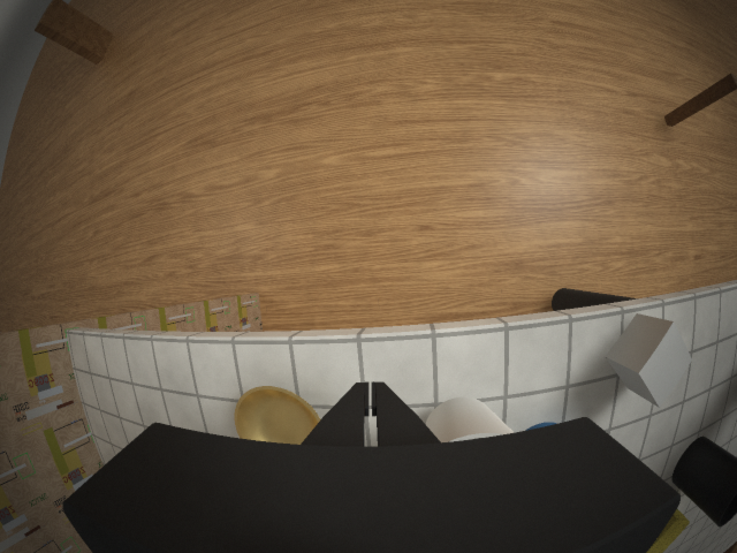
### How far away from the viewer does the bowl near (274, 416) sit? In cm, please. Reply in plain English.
The estimated depth of the bowl near (274, 416) from the camera is 23.8 centimetres.

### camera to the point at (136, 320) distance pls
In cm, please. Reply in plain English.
The point at (136, 320) sits 45.8 centimetres from the camera.

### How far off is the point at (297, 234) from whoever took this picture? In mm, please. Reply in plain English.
The estimated depth of the point at (297, 234) from the camera is 942 millimetres.

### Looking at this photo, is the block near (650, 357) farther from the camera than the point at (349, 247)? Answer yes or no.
No.

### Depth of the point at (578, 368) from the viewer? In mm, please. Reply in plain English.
In this image, the depth of the point at (578, 368) is roughly 203 millimetres.

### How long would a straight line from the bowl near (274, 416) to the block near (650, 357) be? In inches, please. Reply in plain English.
Straight-line distance, the bowl near (274, 416) to the block near (650, 357): 12.0 inches.

